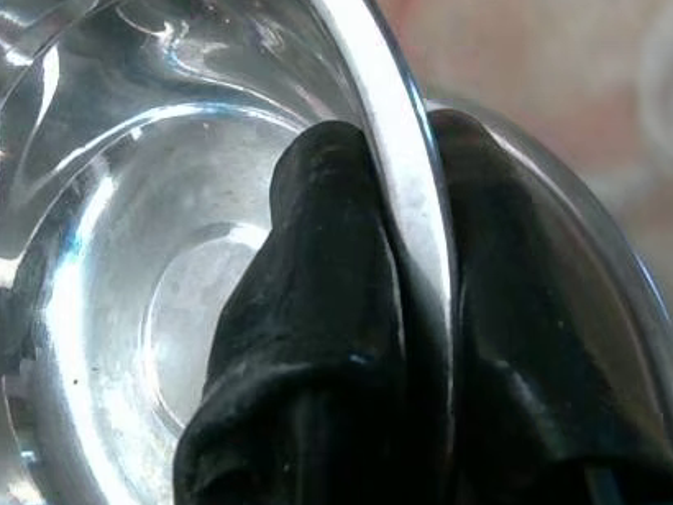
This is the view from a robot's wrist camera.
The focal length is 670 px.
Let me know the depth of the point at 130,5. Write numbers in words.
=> five inches
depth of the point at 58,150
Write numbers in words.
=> six inches
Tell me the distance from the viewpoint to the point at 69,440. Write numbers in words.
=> six inches
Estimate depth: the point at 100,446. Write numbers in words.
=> six inches
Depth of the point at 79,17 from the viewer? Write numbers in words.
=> five inches
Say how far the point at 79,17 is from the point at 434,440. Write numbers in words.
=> five inches
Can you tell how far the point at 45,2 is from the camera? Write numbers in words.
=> five inches
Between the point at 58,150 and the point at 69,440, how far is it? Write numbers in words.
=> three inches
